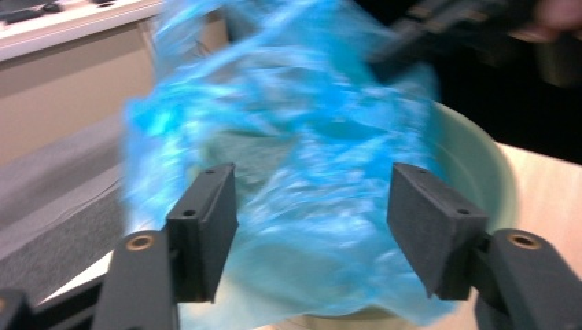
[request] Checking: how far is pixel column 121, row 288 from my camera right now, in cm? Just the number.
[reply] 5.3
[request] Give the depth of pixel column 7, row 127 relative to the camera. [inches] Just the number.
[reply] 44.6
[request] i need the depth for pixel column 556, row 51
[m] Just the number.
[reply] 0.212
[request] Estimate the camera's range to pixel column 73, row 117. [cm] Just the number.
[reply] 129.1
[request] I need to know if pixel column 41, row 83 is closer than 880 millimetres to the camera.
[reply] No.
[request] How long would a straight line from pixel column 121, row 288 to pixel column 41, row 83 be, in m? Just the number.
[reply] 1.499
